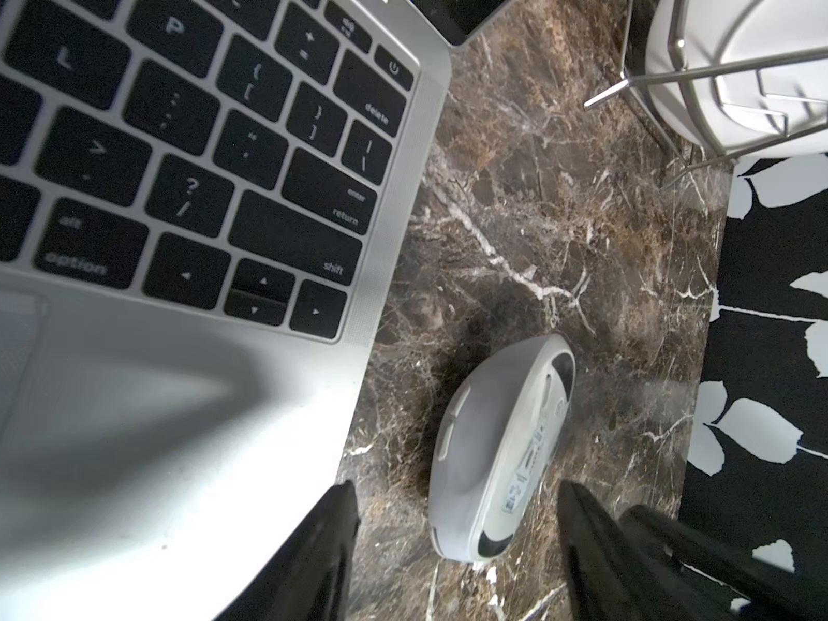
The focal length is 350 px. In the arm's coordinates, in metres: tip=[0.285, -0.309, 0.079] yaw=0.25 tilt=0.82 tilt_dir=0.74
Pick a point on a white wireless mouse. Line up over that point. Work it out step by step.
White wireless mouse: pixel (507, 408)
Spot straight below the gripper: (356, 426)
Error right in the image: about 0.050 m
Error up in the image: about 0.003 m
Image right, in the arm's axes = (cos(yaw), sin(yaw)) = (cos(0.25), sin(0.25)) = (0.969, 0.247)
Image up, in the arm's axes = (-sin(yaw), cos(yaw)) = (-0.247, 0.969)
Move = error right * image right + error up * image up = 0.050 * (0.969, 0.247) + 0.003 * (-0.247, 0.969) = (0.048, 0.015) m
Goal = tip + move = (0.285, -0.309) + (0.048, 0.015) = (0.333, -0.294) m
Length of the move = sqrt(0.048^2 + 0.015^2) = 0.050 m
Lined up to begin with (within 0.02 m)? 0.050 >= 0.02, so no
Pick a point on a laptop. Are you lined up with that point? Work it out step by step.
Laptop: pixel (197, 143)
Spot straight below the gripper: (356, 426)
Error right in the image: about -0.044 m
Error up in the image: about 0.091 m
Image right, in the arm's axes = (cos(yaw), sin(yaw)) = (cos(0.25), sin(0.25)) = (0.969, 0.247)
Image up, in the arm's axes = (-sin(yaw), cos(yaw)) = (-0.247, 0.969)
Move = error right * image right + error up * image up = -0.044 * (0.969, 0.247) + 0.091 * (-0.247, 0.969) = (-0.065, 0.077) m
Goal = tip + move = (0.285, -0.309) + (-0.065, 0.077) = (0.220, -0.232) m
Length of the move = sqrt((-0.065)^2 + 0.077^2) = 0.101 m
Lined up (within 0.02 m)? 0.101 >= 0.02, so no
